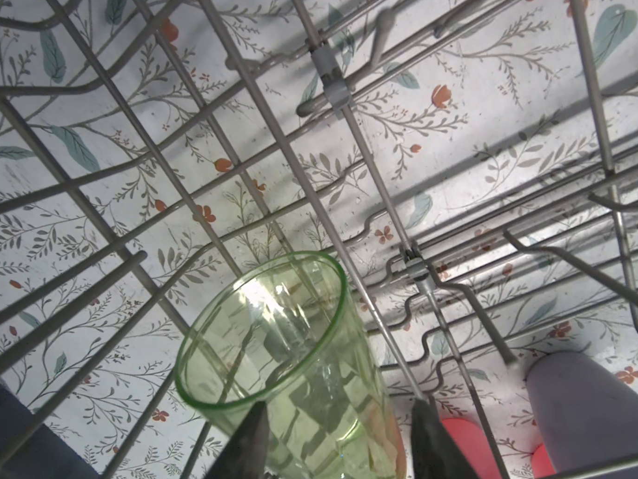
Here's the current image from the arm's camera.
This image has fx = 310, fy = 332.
| gripper tip distance to the dish rack at pixel (445, 29) (inches) | 7.0 |
